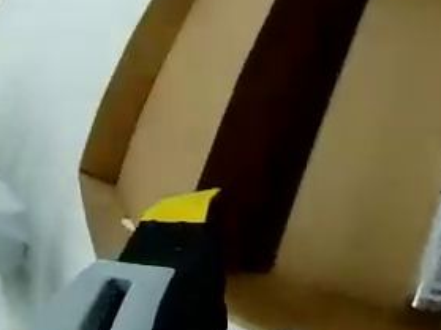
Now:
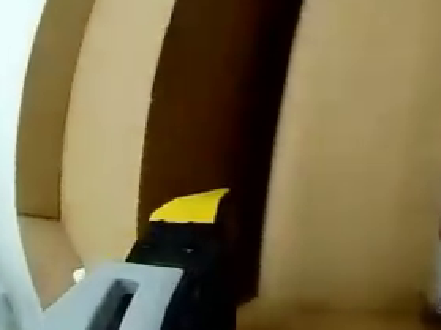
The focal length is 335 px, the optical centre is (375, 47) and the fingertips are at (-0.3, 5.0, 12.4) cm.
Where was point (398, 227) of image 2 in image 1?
[393, 230]
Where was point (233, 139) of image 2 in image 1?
[278, 146]
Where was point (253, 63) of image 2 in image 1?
[302, 95]
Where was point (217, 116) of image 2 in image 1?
[270, 126]
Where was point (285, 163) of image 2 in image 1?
[315, 169]
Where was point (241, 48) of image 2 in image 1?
[294, 82]
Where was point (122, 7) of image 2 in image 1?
[208, 39]
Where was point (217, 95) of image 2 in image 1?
[272, 112]
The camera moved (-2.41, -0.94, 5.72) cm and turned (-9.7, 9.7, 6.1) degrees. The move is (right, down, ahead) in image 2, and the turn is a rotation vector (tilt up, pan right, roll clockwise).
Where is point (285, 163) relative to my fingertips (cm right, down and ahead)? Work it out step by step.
Match in image 1: (315, 169)
Lens distortion: large, but it mostly cancels out here
Without the rotation = (315, 169) rotated by (9.7, -9.7, -6.1) degrees = (269, 120)
Parallax in y = 120 - 163 = -43 px
Pixels from centre = 120 - 47 = 73 px
Depth = (focal length * move down - pixels from centre * move ahead) / parallax = (335 * (-0.94) - 73 * 5.72) / (-43) = (-314.9 - 417.56) / (-43) = -732.46 / (-43) = 17.0 cm
Right of the camera ~ -4.9 cm
Down from the camera ~ 6.3 cm
Offset = (right, down, depth) - fingertips = (-4.9, 6.3, 17.0) - (-0.3, 5.0, 12.4) = (-4.6, 1.3, 4.6) cm
Between the fingers? no
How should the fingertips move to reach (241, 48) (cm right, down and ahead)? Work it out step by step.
Match in image 1: (294, 82)
Lens distortion: too large to triangulate
Estimated depth ~ 15.0 cm
Right of the camera ~ -6.4 cm
Down from the camera ~ 0.0 cm
Offset = (right, down, depth) - fingertips = (-6.4, 0.0, 15.0) - (-0.3, 5.0, 12.4) = (-6.1, -5.0, 2.6) cm
Between the fingers? no
